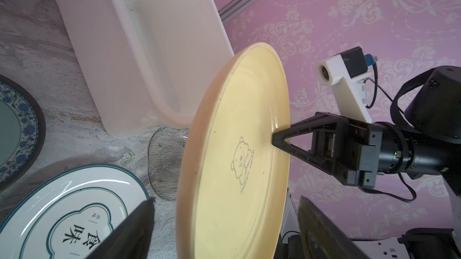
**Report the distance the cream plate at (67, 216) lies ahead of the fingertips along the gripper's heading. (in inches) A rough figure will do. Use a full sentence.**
The fingertips would come level with the cream plate at (67, 216) after a forward move of 4 inches.

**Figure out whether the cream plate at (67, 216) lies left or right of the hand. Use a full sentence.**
The cream plate at (67, 216) is positioned to the gripper's left.

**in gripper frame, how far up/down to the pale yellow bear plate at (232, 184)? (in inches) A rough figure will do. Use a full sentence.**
The up/down offset of the pale yellow bear plate at (232, 184) from the tool axis, in the gripper frame, is 2 inches down.

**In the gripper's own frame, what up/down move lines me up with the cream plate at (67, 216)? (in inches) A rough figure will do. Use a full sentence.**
The up/down move of the end effector in its own frame that lines it up with the cream plate at (67, 216) is 6 inches down.

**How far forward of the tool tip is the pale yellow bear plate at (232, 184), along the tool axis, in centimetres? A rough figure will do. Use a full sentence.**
The gripper's remaining advance to be level with the pale yellow bear plate at (232, 184) is 5 centimetres.

